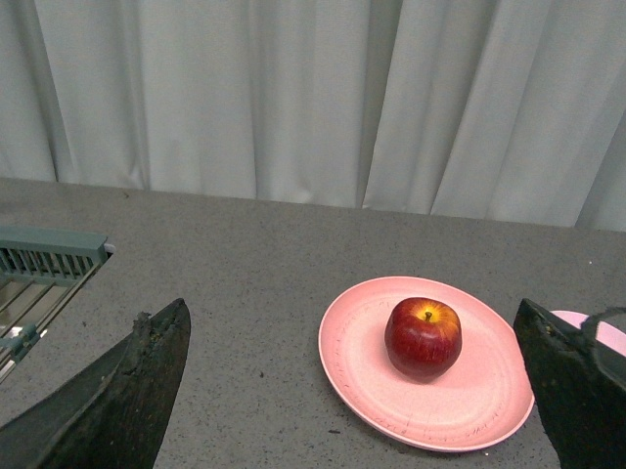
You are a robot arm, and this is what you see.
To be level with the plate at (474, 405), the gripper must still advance 173 millimetres.
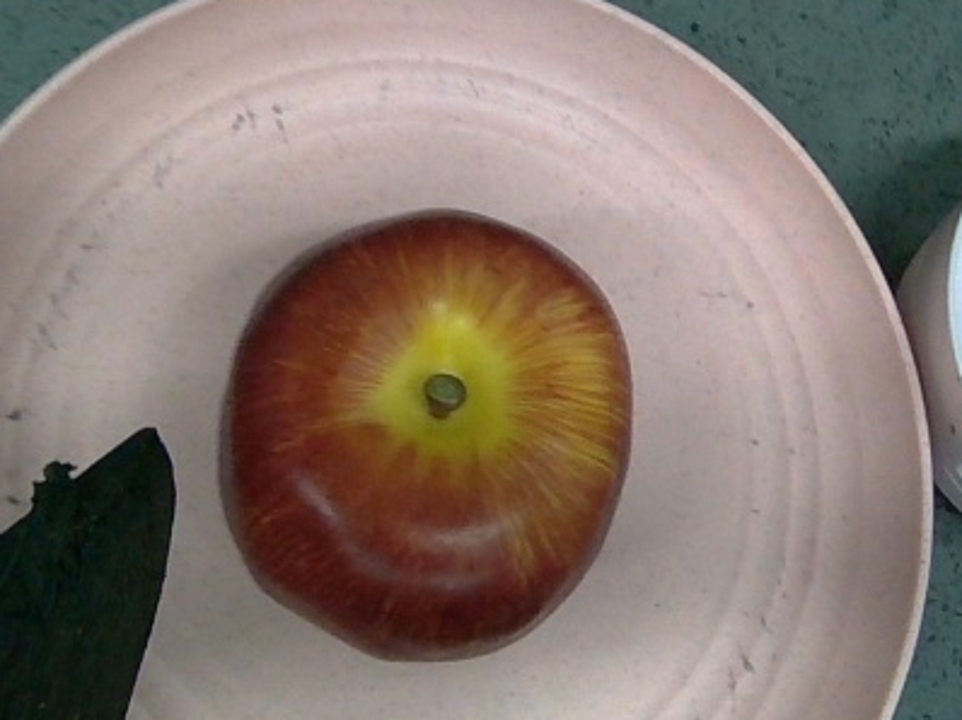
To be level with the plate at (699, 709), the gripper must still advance 60 millimetres.
